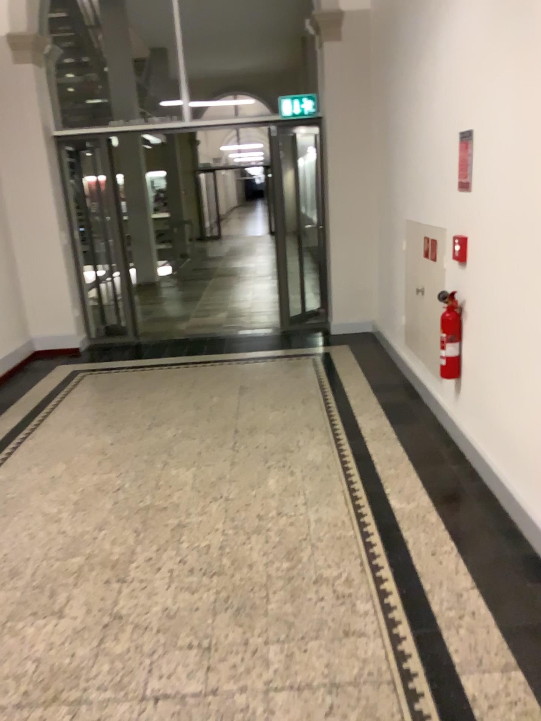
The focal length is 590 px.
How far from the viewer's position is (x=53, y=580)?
250 centimetres

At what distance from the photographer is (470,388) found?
3.09 m

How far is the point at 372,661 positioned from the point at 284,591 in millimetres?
471

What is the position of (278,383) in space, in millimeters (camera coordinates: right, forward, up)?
(78, 4812, -247)

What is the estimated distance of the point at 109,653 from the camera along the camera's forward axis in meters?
2.08

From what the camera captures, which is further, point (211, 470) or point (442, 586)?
point (211, 470)

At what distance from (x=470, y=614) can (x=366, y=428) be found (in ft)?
5.76

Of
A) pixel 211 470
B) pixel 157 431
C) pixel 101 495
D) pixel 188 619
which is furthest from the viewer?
pixel 157 431

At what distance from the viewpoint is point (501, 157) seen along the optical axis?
2586mm

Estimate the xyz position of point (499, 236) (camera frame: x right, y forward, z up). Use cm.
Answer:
(104, 269, 53)

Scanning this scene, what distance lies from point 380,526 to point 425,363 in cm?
152

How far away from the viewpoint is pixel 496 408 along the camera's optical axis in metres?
2.84

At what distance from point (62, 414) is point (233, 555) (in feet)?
7.62

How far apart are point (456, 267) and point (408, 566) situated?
162 cm

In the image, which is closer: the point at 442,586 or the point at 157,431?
the point at 442,586

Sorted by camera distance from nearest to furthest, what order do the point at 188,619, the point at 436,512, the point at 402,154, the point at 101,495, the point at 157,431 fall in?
the point at 188,619, the point at 436,512, the point at 101,495, the point at 157,431, the point at 402,154

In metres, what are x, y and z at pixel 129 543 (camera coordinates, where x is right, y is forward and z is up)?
(-0.64, 2.72, -0.88)

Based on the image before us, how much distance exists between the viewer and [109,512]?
300 centimetres

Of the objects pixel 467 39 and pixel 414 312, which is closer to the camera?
pixel 467 39

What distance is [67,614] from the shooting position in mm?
2289

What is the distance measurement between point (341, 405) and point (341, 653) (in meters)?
2.33

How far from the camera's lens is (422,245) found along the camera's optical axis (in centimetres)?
390

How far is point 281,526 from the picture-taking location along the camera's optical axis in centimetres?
278
